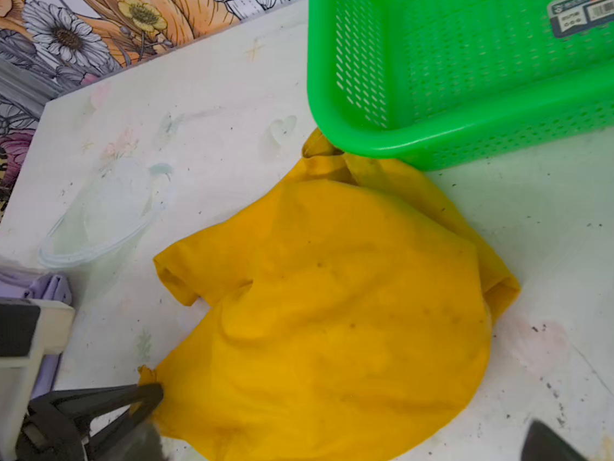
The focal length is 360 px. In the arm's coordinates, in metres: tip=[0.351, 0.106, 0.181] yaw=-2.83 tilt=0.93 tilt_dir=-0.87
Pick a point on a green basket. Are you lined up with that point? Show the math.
Green basket: at (446, 80)
Spot straight below the gripper: (449, 410)
Offset right in the picture ≈ 0.020 m
Offset up in the picture ≈ 0.238 m
Picture right, in the arm's axes = (cos(yaw), sin(yaw)) = (cos(-2.83), sin(-2.83)) = (-0.952, -0.307)
Picture up, in the arm's axes = (-sin(yaw), cos(yaw)) = (0.307, -0.952)
Move = offset right × picture right + offset up × picture up = 0.020 × (-0.952, -0.307) + 0.238 × (0.307, -0.952) = (0.054, -0.233) m
Goal = tip + move = (0.351, 0.106) + (0.054, -0.233) = (0.405, -0.127) m
Length of the move = √(0.054² + (-0.233)²) = 0.239 m
Lined up (within 0.02 m)? 0.239 ≥ 0.02, so no
